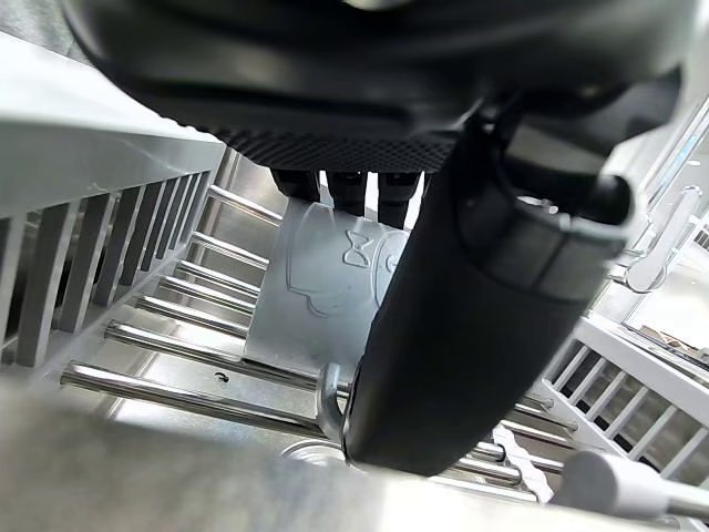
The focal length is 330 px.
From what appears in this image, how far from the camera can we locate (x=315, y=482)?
101 mm

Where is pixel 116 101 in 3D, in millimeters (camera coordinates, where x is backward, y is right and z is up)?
(-107, -83, 59)

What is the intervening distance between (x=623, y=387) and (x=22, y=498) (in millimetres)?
324

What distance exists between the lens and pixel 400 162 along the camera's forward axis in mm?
69

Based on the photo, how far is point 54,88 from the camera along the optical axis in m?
0.113

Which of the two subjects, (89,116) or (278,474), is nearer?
(89,116)

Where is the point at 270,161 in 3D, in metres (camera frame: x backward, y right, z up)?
(-0.074, -0.022, 0.027)

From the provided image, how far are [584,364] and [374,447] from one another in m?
0.285

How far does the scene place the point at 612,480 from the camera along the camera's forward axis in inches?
3.03

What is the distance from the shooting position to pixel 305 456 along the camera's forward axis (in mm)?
109

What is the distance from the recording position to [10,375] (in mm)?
79

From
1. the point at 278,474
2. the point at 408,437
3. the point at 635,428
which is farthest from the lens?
the point at 635,428

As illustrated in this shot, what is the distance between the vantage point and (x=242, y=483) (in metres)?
0.094

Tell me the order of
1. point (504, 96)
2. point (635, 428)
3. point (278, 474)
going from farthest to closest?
point (635, 428) > point (278, 474) > point (504, 96)

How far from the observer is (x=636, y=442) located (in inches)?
8.93

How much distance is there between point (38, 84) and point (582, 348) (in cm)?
37.7

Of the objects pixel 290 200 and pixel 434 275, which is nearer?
pixel 434 275

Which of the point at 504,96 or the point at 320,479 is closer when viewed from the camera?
the point at 504,96

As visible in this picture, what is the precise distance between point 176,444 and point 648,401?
293 mm

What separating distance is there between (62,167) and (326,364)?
0.249ft

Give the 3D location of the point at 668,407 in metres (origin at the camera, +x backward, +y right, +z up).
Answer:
(-0.223, 0.203, -0.085)

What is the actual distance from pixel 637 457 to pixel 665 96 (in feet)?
0.879

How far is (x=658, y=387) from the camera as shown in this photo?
23.4 centimetres
